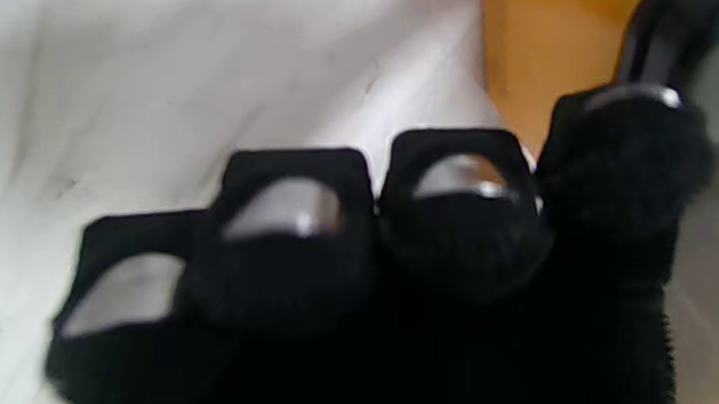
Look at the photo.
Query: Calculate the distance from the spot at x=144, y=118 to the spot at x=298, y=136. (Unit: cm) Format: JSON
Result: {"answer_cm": 4.6}
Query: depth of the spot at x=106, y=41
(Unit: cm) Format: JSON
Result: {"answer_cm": 12.6}
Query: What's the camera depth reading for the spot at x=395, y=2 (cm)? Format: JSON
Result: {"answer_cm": 14.8}
